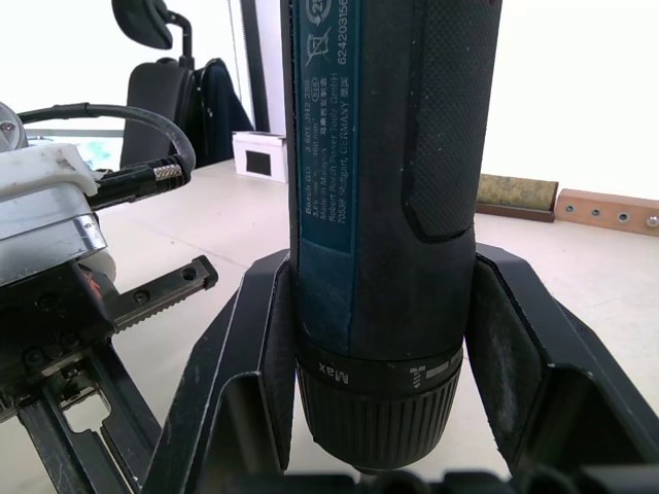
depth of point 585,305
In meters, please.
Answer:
roughly 0.323 meters
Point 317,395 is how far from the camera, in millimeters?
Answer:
roughly 86 millimeters
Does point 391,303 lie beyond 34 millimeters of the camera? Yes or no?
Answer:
yes
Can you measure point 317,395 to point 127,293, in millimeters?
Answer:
roughly 87 millimeters
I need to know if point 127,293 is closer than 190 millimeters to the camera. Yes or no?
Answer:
yes
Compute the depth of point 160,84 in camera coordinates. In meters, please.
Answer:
roughly 0.843 meters
